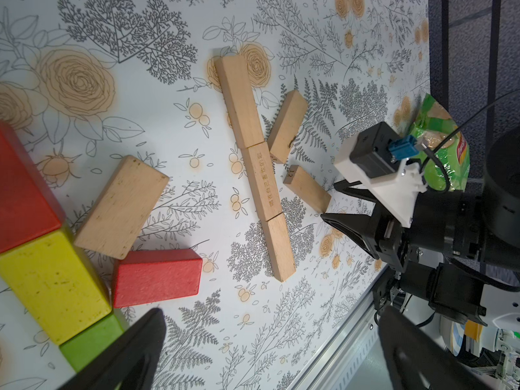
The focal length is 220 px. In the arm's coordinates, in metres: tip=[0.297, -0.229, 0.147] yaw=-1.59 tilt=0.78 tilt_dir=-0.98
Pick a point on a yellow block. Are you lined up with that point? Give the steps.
Yellow block: at (49, 276)
Spot straight below the gripper: (185, 253)
Error right in the image ≈ -0.078 m
Error up in the image ≈ 0.006 m, after correcting for the viewing angle (in raw pixels, the point is below the landing spot)
Image right, in the arm's axes = (cos(yaw), sin(yaw)) = (cos(-1.59), sin(-1.59)) = (-0.019, -1.000)
Image up, in the arm's axes = (-sin(yaw), cos(yaw)) = (1.000, -0.019)
Move = error right × image right + error up × image up = -0.078 × (-0.019, -1.000) + 0.006 × (1.000, -0.019) = (0.007, 0.078) m
Target = tip + move = (0.297, -0.229) + (0.007, 0.078) = (0.304, -0.151) m
Length of the move = √(0.007² + 0.078²) = 0.078 m
Lined up (within 0.02 m)? 0.078 ≥ 0.02, so no
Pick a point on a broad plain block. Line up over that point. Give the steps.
Broad plain block: at (121, 206)
Spot straight below the gripper: (185, 253)
Error right in the image ≈ -0.044 m
Error up in the image ≈ 0.039 m
Image right, in the arm's axes = (cos(yaw), sin(yaw)) = (cos(-1.59), sin(-1.59)) = (-0.019, -1.000)
Image up, in the arm's axes = (-sin(yaw), cos(yaw)) = (1.000, -0.019)
Move = error right × image right + error up × image up = -0.044 × (-0.019, -1.000) + 0.039 × (1.000, -0.019) = (0.040, 0.043) m
Target = tip + move = (0.297, -0.229) + (0.040, 0.043) = (0.337, -0.186) m
Length of the move = √(0.040² + 0.043²) = 0.059 m
Lined up already (within 0.02 m)? 0.059 ≥ 0.02, so no
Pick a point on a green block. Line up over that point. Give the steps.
Green block: at (94, 341)
Spot straight below the gripper: (185, 253)
Error right in the image ≈ -0.060 m
Error up in the image ≈ -0.039 m
Image right, in the arm's axes = (cos(yaw), sin(yaw)) = (cos(-1.59), sin(-1.59)) = (-0.019, -1.000)
Image up, in the arm's axes = (-sin(yaw), cos(yaw)) = (1.000, -0.019)
Move = error right × image right + error up × image up = -0.060 × (-0.019, -1.000) + (-0.039) × (1.000, -0.019) = (-0.038, 0.061) m
Target = tip + move = (0.297, -0.229) + (-0.038, 0.061) = (0.259, -0.168) m
Length of the move = √((-0.038)² + 0.061²) = 0.072 m
Lined up already (within 0.02 m)? 0.072 ≥ 0.02, so no
